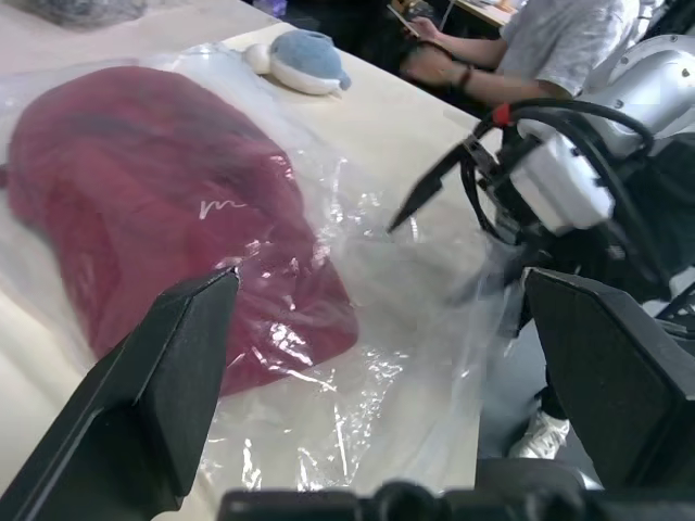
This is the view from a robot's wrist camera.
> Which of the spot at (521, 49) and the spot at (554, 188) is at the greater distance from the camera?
The spot at (521, 49).
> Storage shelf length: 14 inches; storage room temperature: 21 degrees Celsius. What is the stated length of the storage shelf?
14 inches
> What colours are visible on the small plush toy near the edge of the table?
The plush toy is greyish blue and white.
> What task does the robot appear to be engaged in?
Handling or packing a bagged fabric item
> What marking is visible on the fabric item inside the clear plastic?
It bears a small, pale marking that resembles a cursive letter "m".
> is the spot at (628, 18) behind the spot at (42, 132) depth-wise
Yes.
